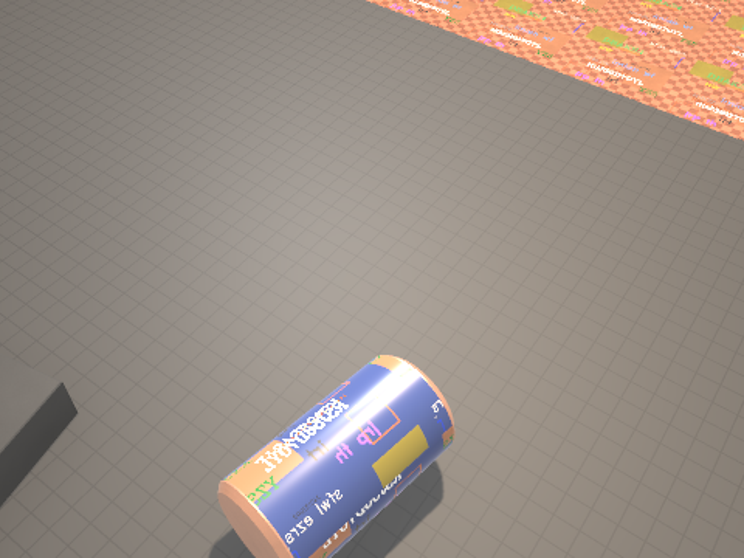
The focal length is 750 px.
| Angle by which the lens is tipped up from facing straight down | 41° |
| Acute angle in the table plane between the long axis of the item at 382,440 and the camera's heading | 43° |
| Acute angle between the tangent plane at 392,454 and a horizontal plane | 47° |
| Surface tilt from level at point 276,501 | 10° |
